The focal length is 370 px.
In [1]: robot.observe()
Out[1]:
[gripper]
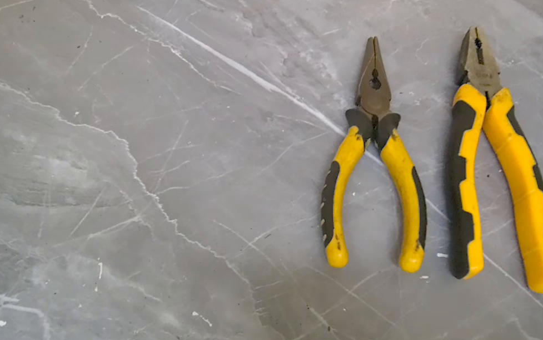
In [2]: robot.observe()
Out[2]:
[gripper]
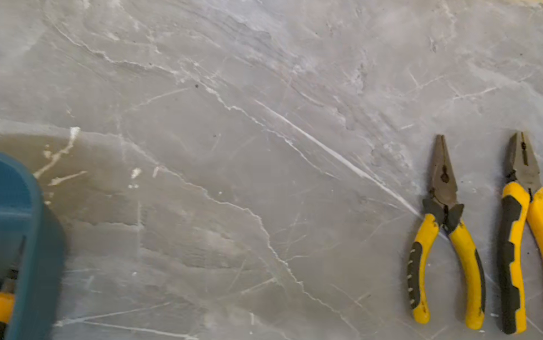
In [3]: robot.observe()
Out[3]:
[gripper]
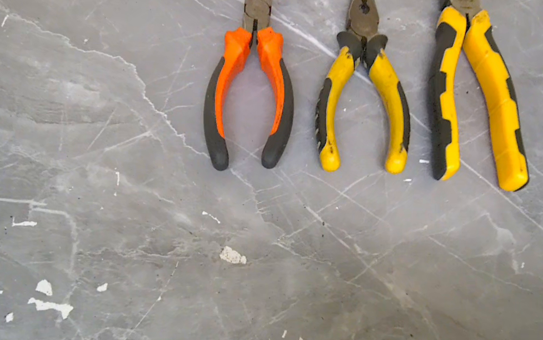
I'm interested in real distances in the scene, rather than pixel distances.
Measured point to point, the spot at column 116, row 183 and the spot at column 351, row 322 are 6.2 inches apart.
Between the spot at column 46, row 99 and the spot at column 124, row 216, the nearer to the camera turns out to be the spot at column 124, row 216.
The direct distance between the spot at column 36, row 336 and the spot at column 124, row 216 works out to 2.9 inches.
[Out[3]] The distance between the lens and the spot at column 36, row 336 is 7.2 inches.
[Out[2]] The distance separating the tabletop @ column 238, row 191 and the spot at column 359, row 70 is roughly 7.1 inches.
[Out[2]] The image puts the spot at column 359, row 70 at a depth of 16.0 inches.
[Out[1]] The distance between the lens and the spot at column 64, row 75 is 10.5 inches.
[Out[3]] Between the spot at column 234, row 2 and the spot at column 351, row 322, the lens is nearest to the spot at column 351, row 322.
